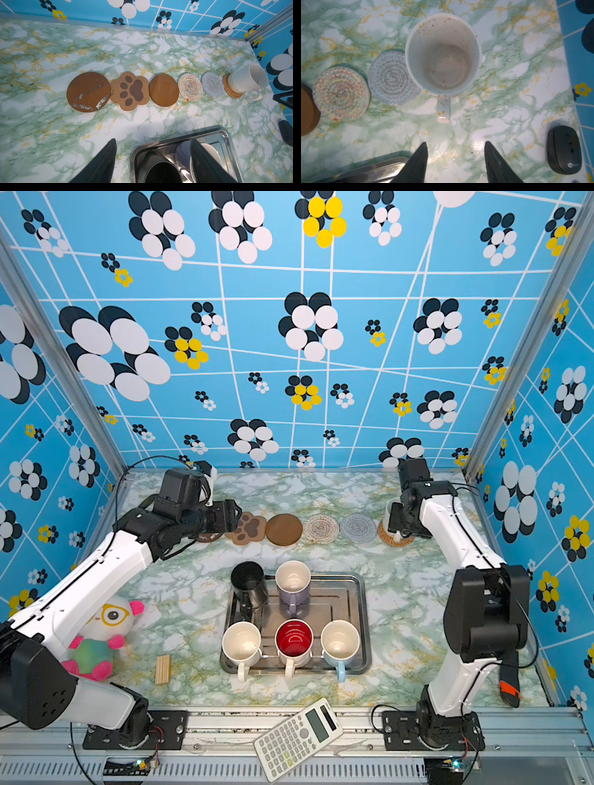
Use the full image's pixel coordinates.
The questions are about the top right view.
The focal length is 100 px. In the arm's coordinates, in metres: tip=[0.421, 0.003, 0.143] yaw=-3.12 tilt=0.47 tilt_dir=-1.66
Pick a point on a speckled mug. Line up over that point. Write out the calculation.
Speckled mug: at (443, 55)
Going straight down, the gripper lands at: (450, 115)
Gap right in the image ≈ -0.015 m
Gap up in the image ≈ 0.114 m
Image right, in the arm's axes = (cos(yaw), sin(yaw)) = (cos(-3.12), sin(-3.12)) = (-1.000, -0.022)
Image up, in the arm's axes = (-sin(yaw), cos(yaw)) = (0.022, -1.000)
Move = gap right * image right + gap up * image up = -0.015 * (-1.000, -0.022) + 0.114 * (0.022, -1.000) = (0.018, -0.114) m
New position = tip + move = (0.421, 0.003) + (0.018, -0.114) = (0.439, -0.111) m
Length of the move = sqrt(0.018^2 + (-0.114)^2) = 0.115 m
Lined up to begin with (within 0.02 m)? 0.115 >= 0.02, so no
